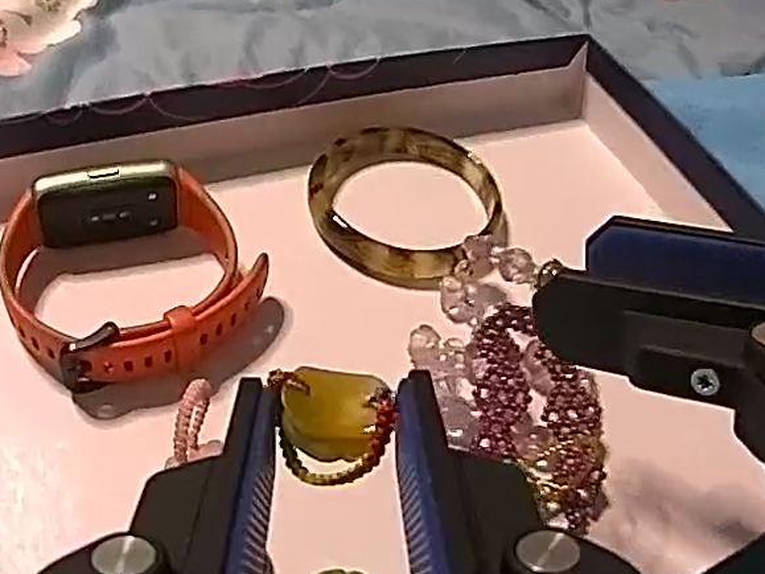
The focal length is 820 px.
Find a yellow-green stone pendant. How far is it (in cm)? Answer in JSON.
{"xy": [329, 411], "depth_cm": 12.2}
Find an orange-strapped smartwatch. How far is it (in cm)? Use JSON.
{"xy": [116, 203], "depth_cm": 22.6}
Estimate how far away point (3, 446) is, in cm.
18.3
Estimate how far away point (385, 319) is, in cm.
22.8
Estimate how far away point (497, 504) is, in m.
0.09
